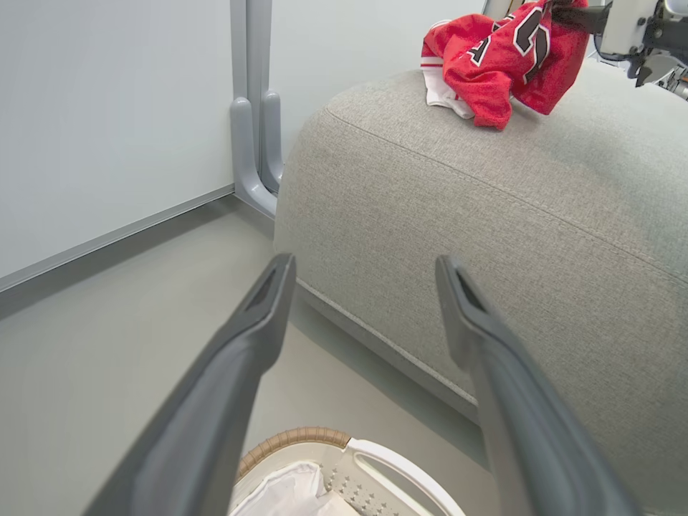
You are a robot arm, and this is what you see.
1. Please report the distance between the lens and the spot at pixel x=252, y=308. Round it.
3 in.
2. Please report the distance between the lens and the basket at x=390, y=459. Round it.
11 in.
3. Please report the distance between the lens and the seat at x=541, y=229. Round it.
11 in.
4. Please report the distance between the lens and the grey post at x=249, y=105. Round it.
23 in.
5. Please report the distance between the lens and the spot at pixel x=110, y=340. Round it.
19 in.
6. Please report the distance between the lens and the spot at pixel x=92, y=286. Round it.
21 in.
7. What's the camera depth reading for the spot at pixel x=41, y=52? Round it.
14 in.
8. Checking: how far is the spot at pixel x=408, y=279 from the seat at x=541, y=229? Round it.
5 in.
